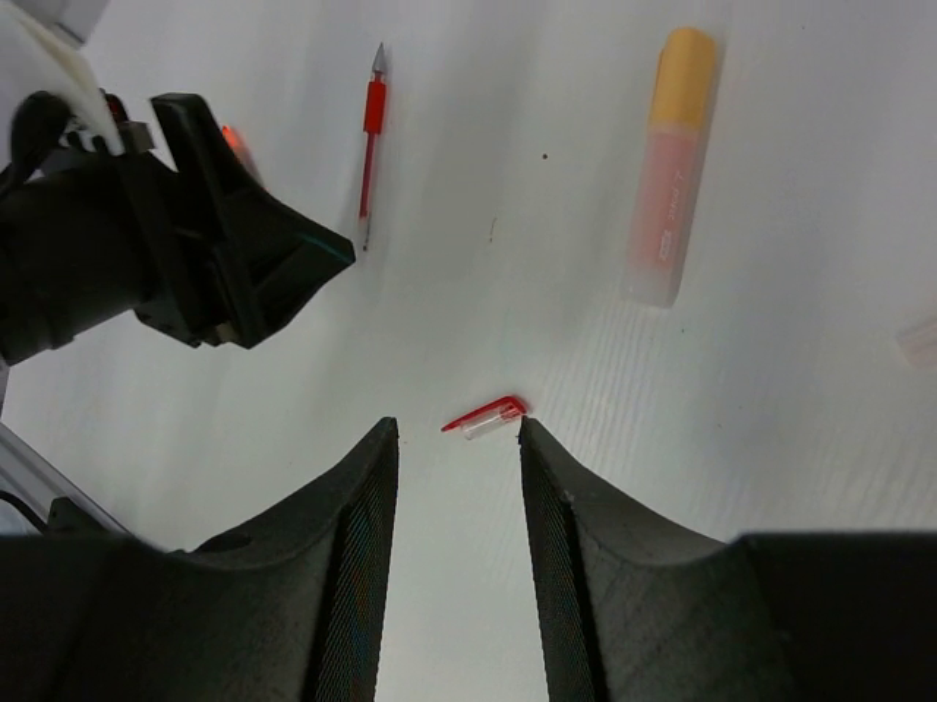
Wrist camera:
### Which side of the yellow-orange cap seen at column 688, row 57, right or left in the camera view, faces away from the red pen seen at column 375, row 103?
right

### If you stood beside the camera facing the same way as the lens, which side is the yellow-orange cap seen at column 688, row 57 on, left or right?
right

